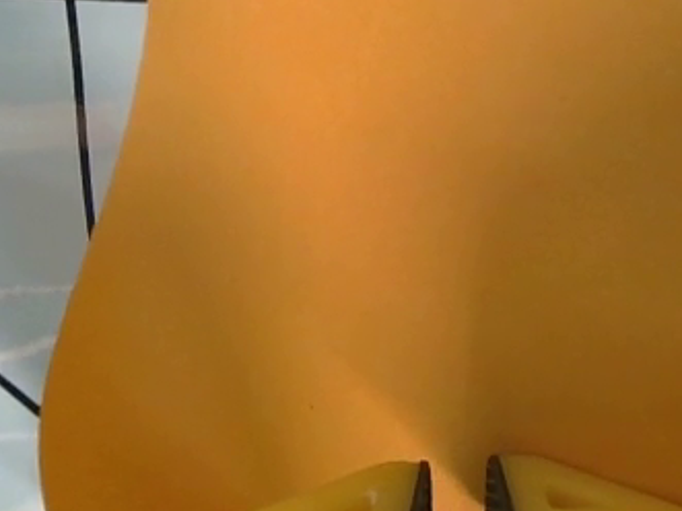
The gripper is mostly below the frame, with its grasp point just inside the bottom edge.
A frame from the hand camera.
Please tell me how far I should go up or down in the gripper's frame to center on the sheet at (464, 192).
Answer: 3.4 centimeters up.
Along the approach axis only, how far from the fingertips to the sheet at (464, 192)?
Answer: Approximately 1.1 centimeters.
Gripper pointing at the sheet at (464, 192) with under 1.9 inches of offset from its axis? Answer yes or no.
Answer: Yes.
